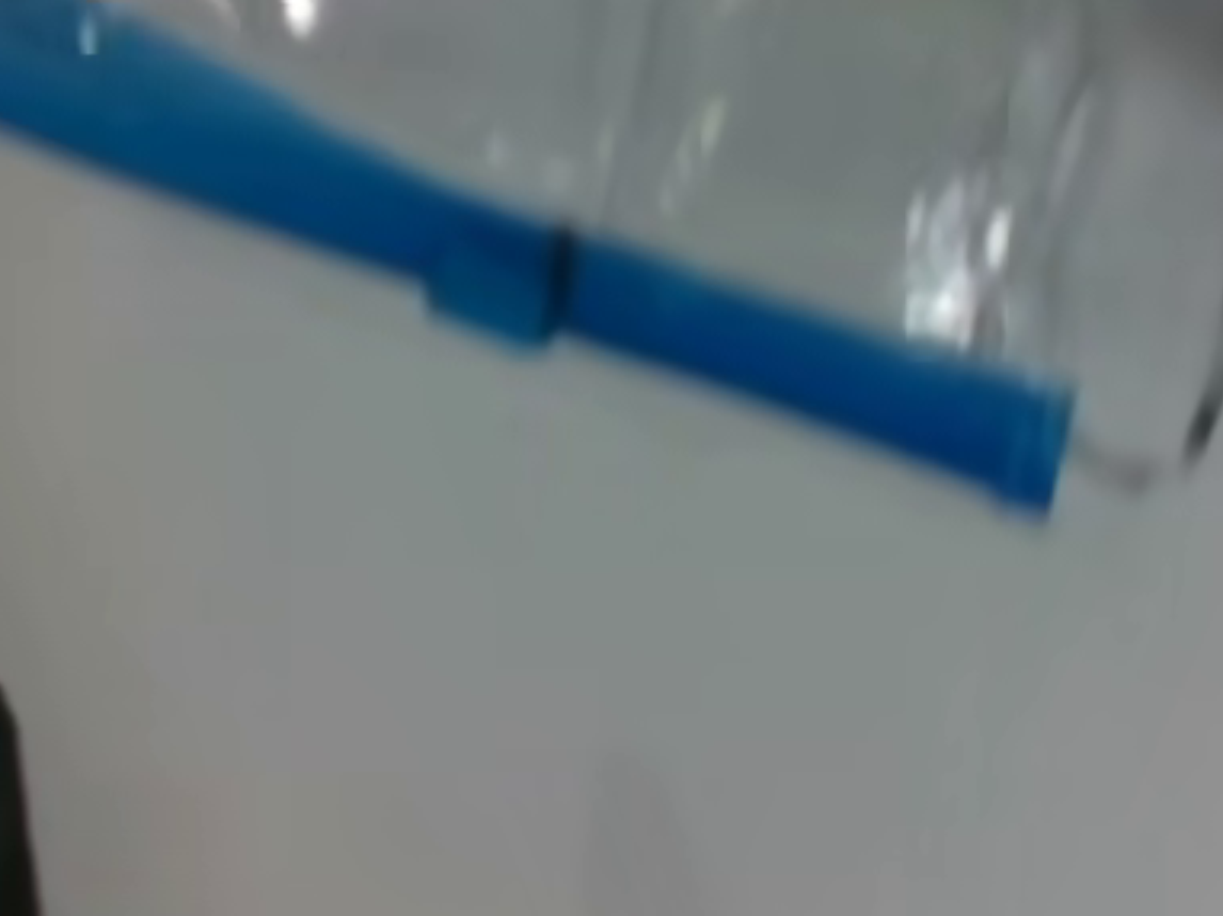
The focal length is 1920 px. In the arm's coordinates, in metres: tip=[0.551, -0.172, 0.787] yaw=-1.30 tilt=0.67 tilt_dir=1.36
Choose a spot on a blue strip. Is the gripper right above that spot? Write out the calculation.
Blue strip: at (840, 366)
Spot straight below the gripper: (1200, 584)
Gap right in the picture ≈ -0.040 m
Gap up in the picture ≈ 0.018 m
Picture right, in the arm's axes = (cos(yaw), sin(yaw)) = (cos(-1.30), sin(-1.30)) = (0.267, -0.964)
Picture up, in the arm's axes = (-sin(yaw), cos(yaw)) = (0.964, 0.267)
Move = gap right × picture right + gap up × picture up = -0.040 × (0.267, -0.964) + 0.018 × (0.964, 0.267) = (0.007, 0.043) m
Target = tip + move = (0.551, -0.172) + (0.007, 0.043) = (0.558, -0.129) m
Distance to move = √(0.007² + 0.043²) = 0.044 m
Lined up (within 0.02 m)? 0.044 ≥ 0.02, so no
